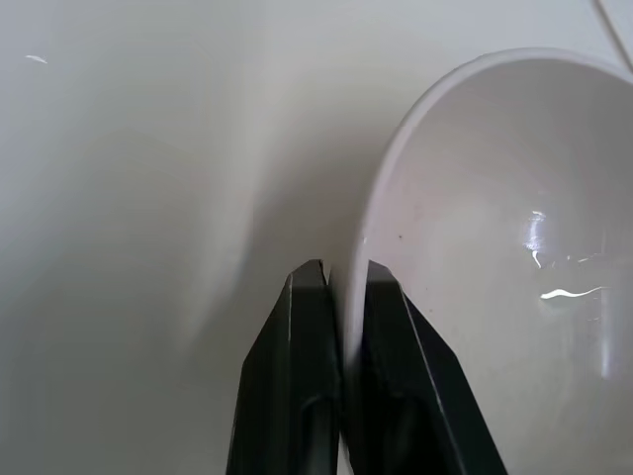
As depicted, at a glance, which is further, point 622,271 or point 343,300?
point 622,271

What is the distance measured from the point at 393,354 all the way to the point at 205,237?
71 mm

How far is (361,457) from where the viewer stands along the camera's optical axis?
0.063 meters

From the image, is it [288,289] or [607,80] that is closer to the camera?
[288,289]

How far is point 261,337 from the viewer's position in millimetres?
65

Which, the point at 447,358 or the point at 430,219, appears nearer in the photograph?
the point at 447,358

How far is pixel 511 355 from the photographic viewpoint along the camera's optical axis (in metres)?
0.132

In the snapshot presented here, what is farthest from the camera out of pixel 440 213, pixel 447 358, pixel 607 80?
pixel 440 213

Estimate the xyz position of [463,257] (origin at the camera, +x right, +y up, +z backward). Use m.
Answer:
(0.050, -0.007, -0.126)

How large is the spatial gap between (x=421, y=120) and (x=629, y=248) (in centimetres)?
11.1

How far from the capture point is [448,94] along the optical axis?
0.076 m

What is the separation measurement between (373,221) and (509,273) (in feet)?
0.295

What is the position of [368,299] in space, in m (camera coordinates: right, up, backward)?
(0.010, -0.011, -0.071)

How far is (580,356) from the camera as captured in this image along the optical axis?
5.43 inches

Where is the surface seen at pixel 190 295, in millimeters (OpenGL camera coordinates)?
(-33, -16, -108)

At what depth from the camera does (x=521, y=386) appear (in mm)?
131

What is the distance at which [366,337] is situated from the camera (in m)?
0.066

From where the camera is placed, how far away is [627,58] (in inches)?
8.83

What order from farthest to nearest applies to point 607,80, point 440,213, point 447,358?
1. point 440,213
2. point 607,80
3. point 447,358

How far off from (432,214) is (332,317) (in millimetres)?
64

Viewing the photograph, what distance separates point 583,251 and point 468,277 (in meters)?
0.047

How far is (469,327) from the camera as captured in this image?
5.02 inches
